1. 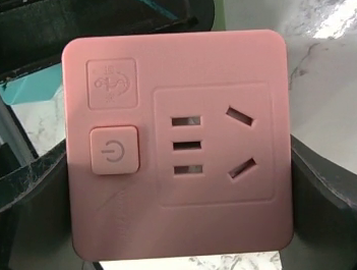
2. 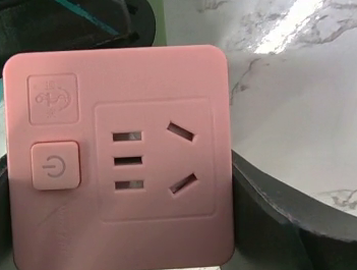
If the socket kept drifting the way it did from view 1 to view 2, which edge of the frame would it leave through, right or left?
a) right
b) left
b
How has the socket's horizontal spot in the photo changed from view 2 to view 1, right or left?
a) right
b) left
a
